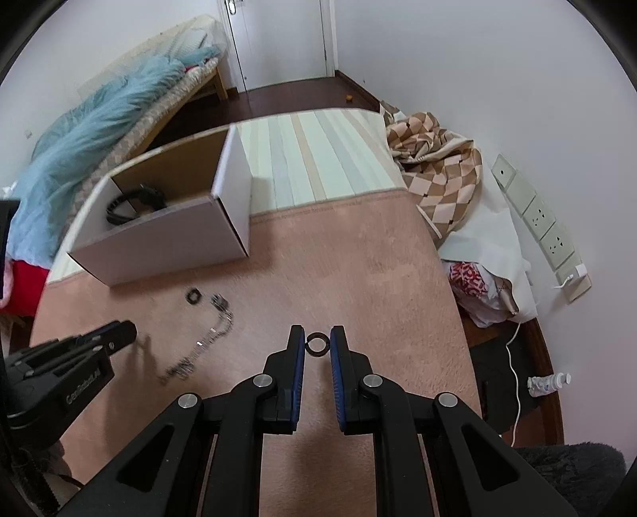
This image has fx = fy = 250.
As far as I can tell, the spot at 336,96 is 148.0cm from the camera.
The spot at 487,142 appears at a camera distance of 53.2cm.
The spot at 487,142 lies at a distance from the striped mat near 319,155 of about 62.3cm.
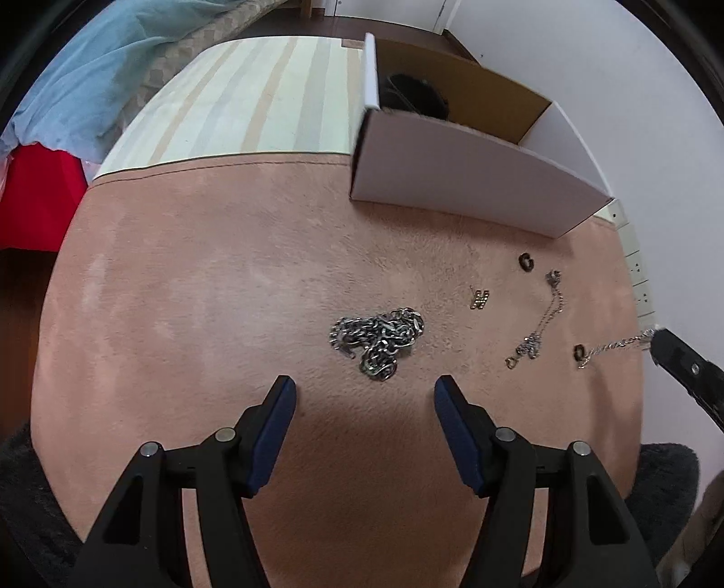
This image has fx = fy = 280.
As far as I can tell, the spot at 213,229 is 14.2cm from the camera.
The spot at 431,149 appears at a camera distance of 11.7cm.
The spot at 164,147 lies at a distance from the pink-covered bench near 180,294 of about 13.7cm.
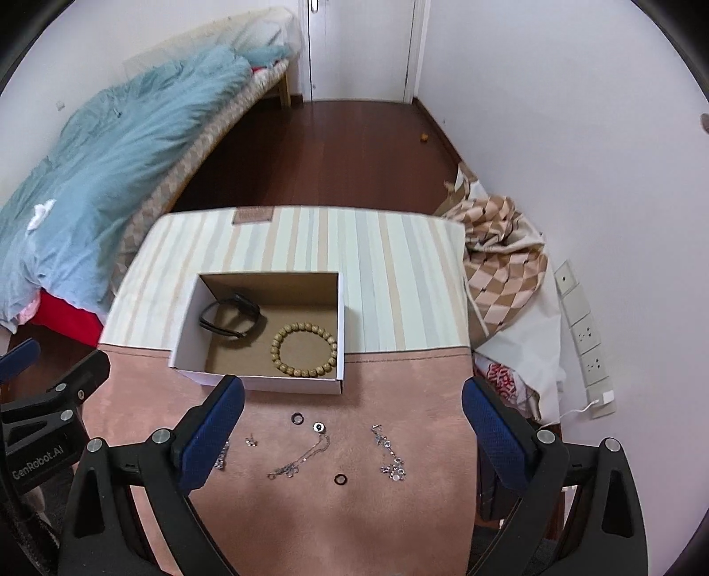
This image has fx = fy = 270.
As far as I can tell, the spot at 292,146 is 138.6cm from the camera.
The white cardboard box near 262,384 appears at a camera distance of 26.0cm.
The white cardboard box near 262,384 lies at a distance from the spot at 201,245 of about 28.0cm.
